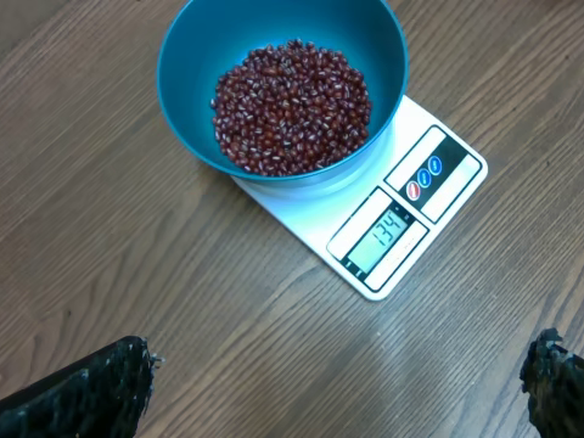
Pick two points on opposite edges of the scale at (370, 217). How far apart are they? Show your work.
Actual size ≈ 15.0 cm
Opposite edges: (305, 243), (423, 109)
Size in the image = √((423 - 305)² + (243 - 109)²) = 179 px
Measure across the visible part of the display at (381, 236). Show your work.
Actual size ≈ 5.1 cm
Opposite edges: (357, 265), (398, 217)
Size in the image = √((398 - 357)² + (265 - 217)²) = 63 px
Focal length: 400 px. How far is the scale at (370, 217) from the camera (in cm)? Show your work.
Depth = focal length × actual size / size in the image = 400 × 15.0 / 179 = 33.5 cm
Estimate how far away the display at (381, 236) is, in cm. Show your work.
Depth = focal length × actual size / size in the image = 400 × 5.1 / 63 = 32.4 cm
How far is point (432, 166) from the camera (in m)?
0.326
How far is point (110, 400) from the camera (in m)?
0.081
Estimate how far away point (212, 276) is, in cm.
32.8
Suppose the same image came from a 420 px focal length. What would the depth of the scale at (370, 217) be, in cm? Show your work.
Depth = focal length × actual size / size in the image = 420 × 15.0 / 179 = 35.2 cm
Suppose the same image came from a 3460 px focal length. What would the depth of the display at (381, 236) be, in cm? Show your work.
Depth = focal length × actual size / size in the image = 3460 × 5.1 / 63 = 280.1 cm
